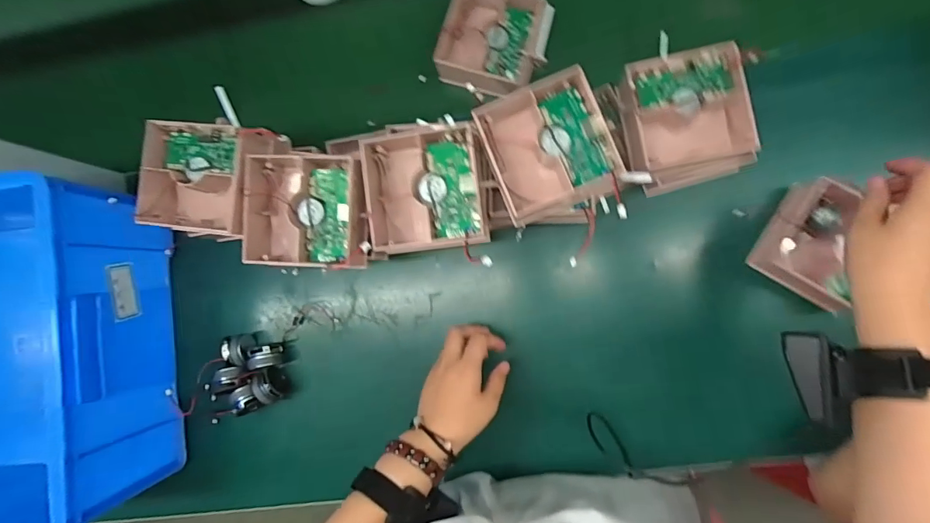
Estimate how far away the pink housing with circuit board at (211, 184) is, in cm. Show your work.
Opposite edges: (142, 150), (291, 150)
True size ~ 14.6 cm
Apparent size = 291 - 142 = 149 px
Focal length ~ 470 px
Depth = focal length * true size / apparent size = 470 * 14.6 / 149 = 46.1 cm
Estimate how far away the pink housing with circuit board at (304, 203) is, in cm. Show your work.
Opposite edges: (243, 211), (364, 210)
True size ~ 11.5 cm
Apparent size = sqrt((364 - 243)**2 + (211 - 210)**2) = 121 px
Depth = focal length * true size / apparent size = 470 * 11.5 / 121 = 44.7 cm
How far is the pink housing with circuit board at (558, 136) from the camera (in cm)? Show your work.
Opposite edges: (524, 86), (573, 207)
True size ~ 12.0 cm
Apparent size = sqrt((573 - 524)**2 + (207 - 86)**2) = 131 px
Depth = focal length * true size / apparent size = 470 * 12.0 / 131 = 43.1 cm
